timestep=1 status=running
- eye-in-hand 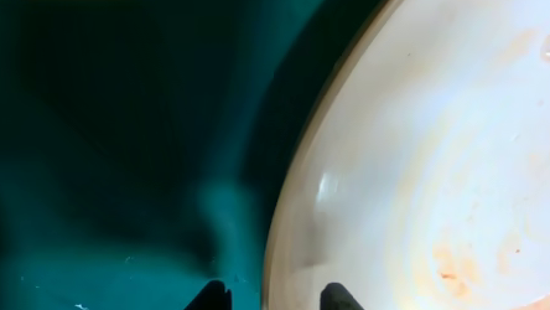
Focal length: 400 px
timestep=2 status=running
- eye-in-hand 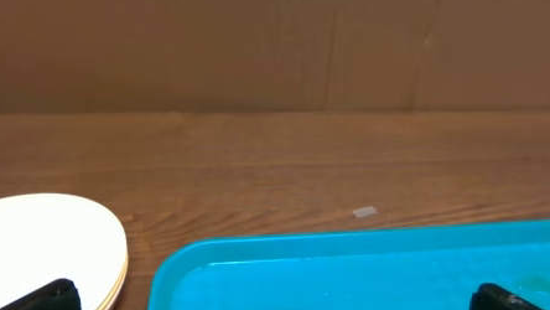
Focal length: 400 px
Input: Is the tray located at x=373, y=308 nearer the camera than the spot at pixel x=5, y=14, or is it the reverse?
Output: the tray located at x=373, y=308
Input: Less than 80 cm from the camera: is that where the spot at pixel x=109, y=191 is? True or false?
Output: true
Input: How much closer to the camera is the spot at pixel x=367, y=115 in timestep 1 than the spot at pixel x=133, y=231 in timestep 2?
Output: 28.3 cm
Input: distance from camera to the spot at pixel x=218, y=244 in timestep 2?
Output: 33.4 cm
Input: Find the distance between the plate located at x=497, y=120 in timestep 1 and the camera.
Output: 9.3 cm
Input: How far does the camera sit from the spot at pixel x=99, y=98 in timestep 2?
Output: 60.2 cm
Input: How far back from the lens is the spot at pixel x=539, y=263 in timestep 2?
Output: 34.5 cm
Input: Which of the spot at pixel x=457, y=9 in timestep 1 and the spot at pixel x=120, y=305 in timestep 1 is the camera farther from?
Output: the spot at pixel x=120, y=305 in timestep 1
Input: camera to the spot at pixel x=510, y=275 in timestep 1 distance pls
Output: 12.0 cm
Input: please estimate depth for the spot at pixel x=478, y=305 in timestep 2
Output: 9.1 cm
